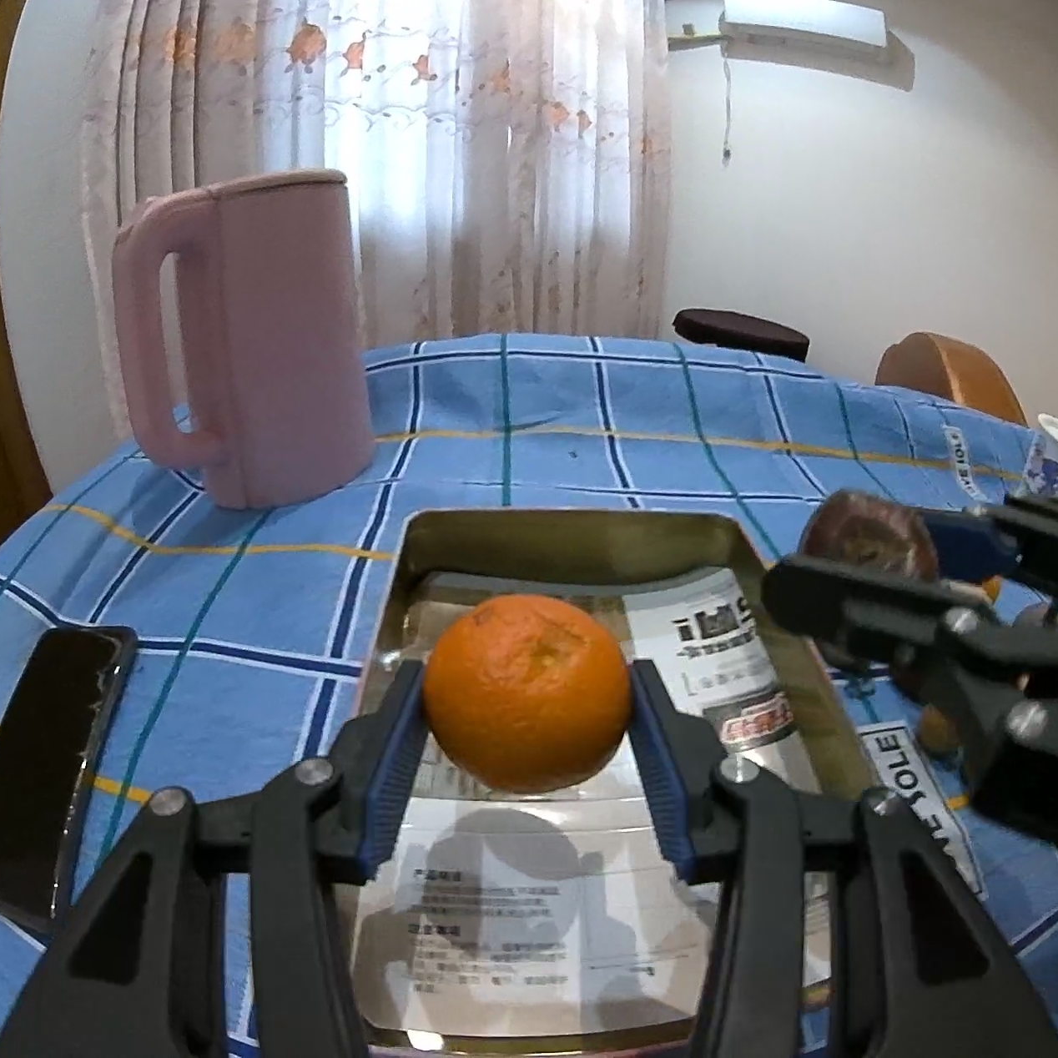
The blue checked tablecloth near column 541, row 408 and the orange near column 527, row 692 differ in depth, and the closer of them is the orange.
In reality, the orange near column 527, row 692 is four centimetres wide.
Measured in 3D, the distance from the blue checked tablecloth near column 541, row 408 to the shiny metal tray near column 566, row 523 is twenty centimetres.
